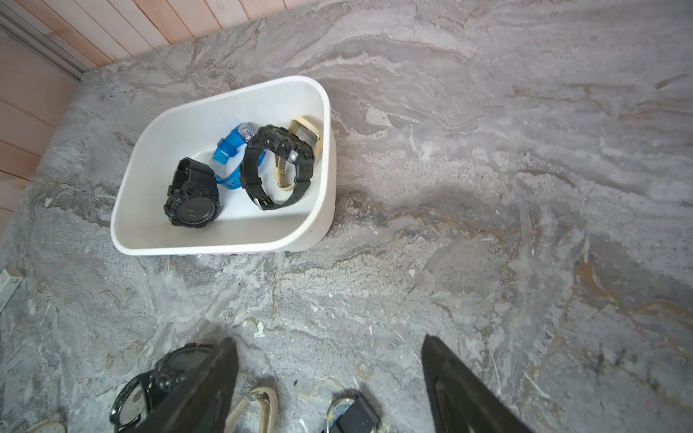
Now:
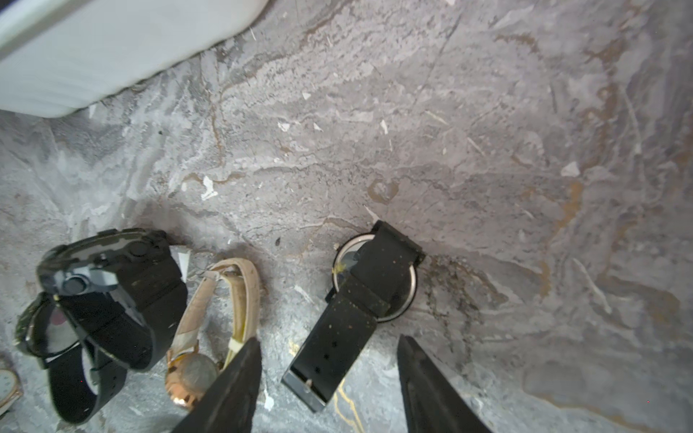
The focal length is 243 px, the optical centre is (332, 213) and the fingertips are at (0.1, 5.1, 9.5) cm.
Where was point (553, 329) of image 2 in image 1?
out of view
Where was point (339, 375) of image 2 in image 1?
out of view
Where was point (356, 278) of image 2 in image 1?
[339, 427]
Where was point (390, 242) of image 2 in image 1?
[362, 409]
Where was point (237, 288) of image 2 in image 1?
[264, 411]
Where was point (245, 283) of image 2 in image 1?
[270, 408]
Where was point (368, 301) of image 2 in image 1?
out of view
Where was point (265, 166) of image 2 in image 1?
[298, 328]
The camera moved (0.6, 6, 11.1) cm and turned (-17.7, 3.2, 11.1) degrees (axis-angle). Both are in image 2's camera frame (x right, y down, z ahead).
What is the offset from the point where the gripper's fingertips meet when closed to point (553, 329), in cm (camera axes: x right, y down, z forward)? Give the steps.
Match in image 1: out of view, so can't triangulate
Depth by eye ≈ 10.3 cm
Right of the camera ≈ 9.4 cm
Down from the camera ≈ 4.6 cm
Offset = (right, down, depth) - fingertips = (9.4, 4.6, 10.3) - (0.1, 5.1, 9.5) = (9.3, -0.5, 0.8) cm
Between the fingers? no
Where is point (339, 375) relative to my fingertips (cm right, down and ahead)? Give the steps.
Match in image 1: out of view, so can't triangulate
Depth by eye ≈ 10.5 cm
Right of the camera ≈ 0.3 cm
Down from the camera ≈ 6.6 cm
Offset = (right, down, depth) - fingertips = (0.3, 6.6, 10.5) - (0.1, 5.1, 9.5) = (0.2, 1.5, 1.0) cm
Between the fingers? maybe
